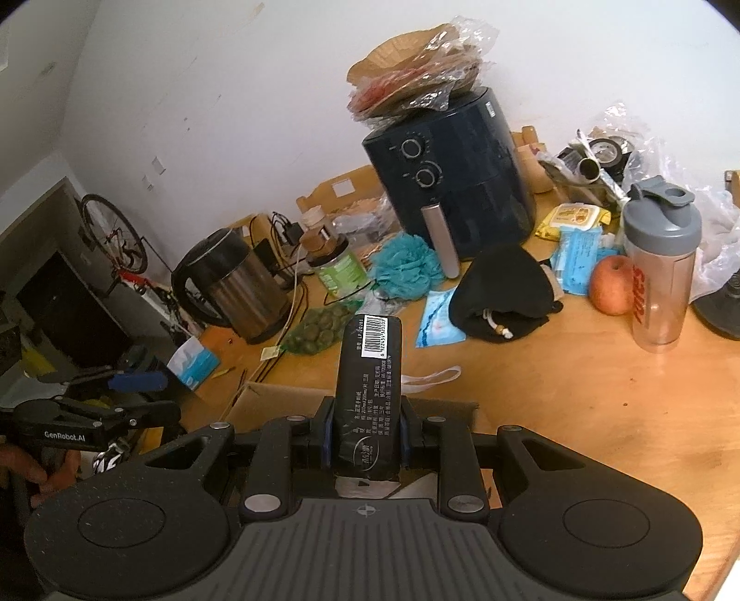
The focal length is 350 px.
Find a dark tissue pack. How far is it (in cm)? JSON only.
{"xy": [368, 383], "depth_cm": 12.8}
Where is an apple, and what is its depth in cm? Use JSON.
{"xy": [610, 286], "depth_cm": 34.4}
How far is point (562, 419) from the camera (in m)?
0.32
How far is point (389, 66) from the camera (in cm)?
40.0
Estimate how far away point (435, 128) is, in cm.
44.5
